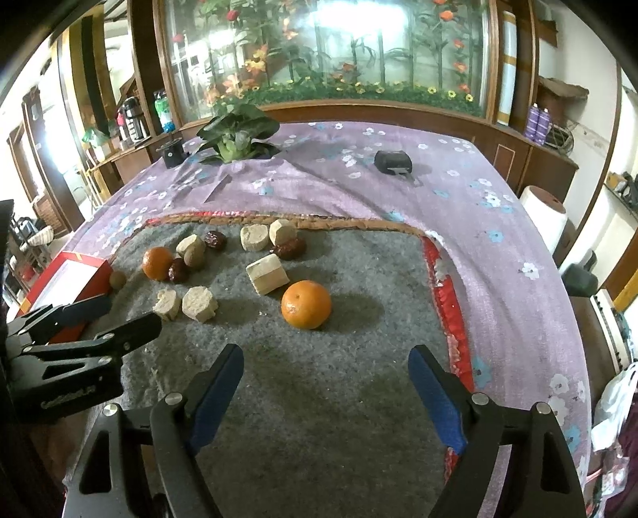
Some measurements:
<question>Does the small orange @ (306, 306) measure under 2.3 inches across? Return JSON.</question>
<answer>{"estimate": true}</answer>
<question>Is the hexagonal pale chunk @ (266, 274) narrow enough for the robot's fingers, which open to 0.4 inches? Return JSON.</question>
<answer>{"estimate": false}</answer>
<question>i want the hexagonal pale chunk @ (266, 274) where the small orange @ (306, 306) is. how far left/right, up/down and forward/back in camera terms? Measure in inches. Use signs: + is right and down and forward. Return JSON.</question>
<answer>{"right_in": 1.2, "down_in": 0.8, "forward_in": -1.0}</answer>
